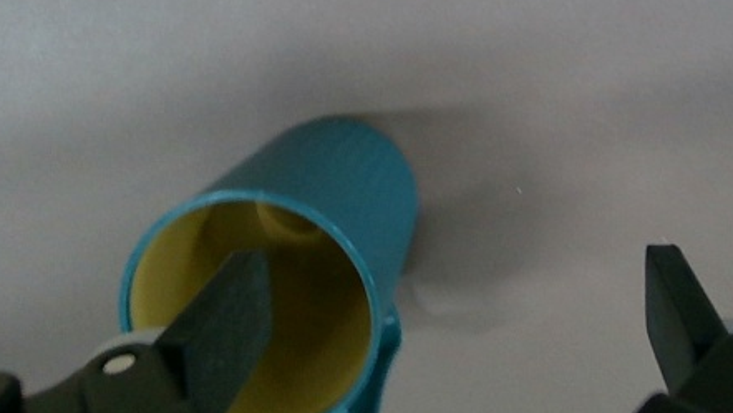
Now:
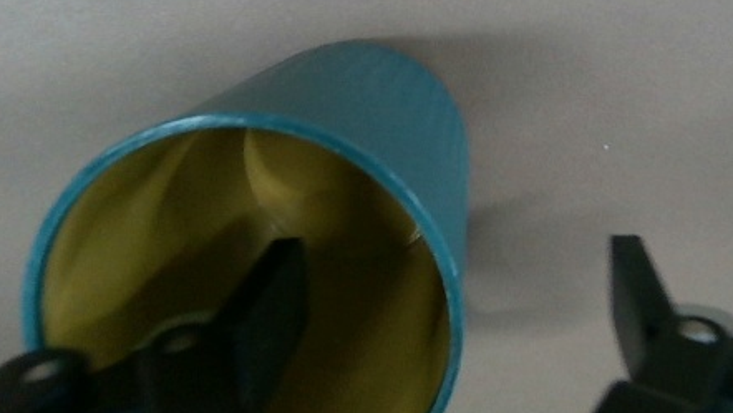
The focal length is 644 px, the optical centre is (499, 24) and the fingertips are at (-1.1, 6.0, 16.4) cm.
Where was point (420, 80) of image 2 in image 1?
[376, 147]
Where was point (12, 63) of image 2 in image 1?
[80, 115]
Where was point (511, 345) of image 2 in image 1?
[450, 340]
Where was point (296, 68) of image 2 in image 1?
[283, 147]
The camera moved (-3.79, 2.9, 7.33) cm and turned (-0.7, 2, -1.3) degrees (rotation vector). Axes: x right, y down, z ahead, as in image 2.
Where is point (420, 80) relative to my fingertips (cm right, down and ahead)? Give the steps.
Match in image 1: (376, 147)
Lens distortion: small
Corrected for the turn = (376, 147) rotated by (0.7, -2, 1.3) degrees = (350, 137)
Parallax in x = 350 - 420 = -70 px
Pixels from centre = 350 - 499 = -149 px
Depth = (focal length * move right - pixels from centre * move ahead) / parallax = (644 * (-3.79) - (-149) * 7.33) / (-70) = (-2440.76 - (-1092.17)) / (-70) = -1348.59 / (-70) = 19.3 cm
Right of the camera = (x - centre x) * depth / focal length = (420 - 499) * 19.3 / 644 = -2.4 cm
Down from the camera = (y - centre y) * depth / focal length = (80 - 24) * 19.3 / 644 = 1.7 cm
From the fingertips = (right, down, depth) - fingertips = (-2.4, 1.7, 19.3) - (-1.1, 6.0, 16.4) = (-1.3, -4.3, 2.9) cm
Would the fingertips close on that exact spot? no
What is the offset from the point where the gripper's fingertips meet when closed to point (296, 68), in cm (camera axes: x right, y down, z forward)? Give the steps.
Match in image 1: (283, 147)
Lens distortion: small
Corrected for the turn = (283, 147) rotated by (0.7, -2, 1.3) degrees = (256, 135)
Parallax in y = 135 - 68 = 67 px
Pixels from centre = 135 - 24 = 111 px
Depth = (focal length * move down - pixels from centre * move ahead) / parallax = (644 * 2.9 - 111 * 7.33) / 67 = (1867.6 - 813.63) / 67 = 1053.97 / 67 = 15.7 cm
Right of the camera = (x - centre x) * depth / focal length = (296 - 499) * 15.7 / 644 = -4.9 cm
Down from the camera = (y - centre y) * depth / focal length = (68 - 24) * 15.7 / 644 = 1.1 cm
From the fingertips = (right, down, depth) - fingertips = (-4.9, 1.1, 15.7) - (-1.1, 6.0, 16.4) = (-3.8, -4.9, -0.7) cm
Would the fingertips close on that exact spot? no
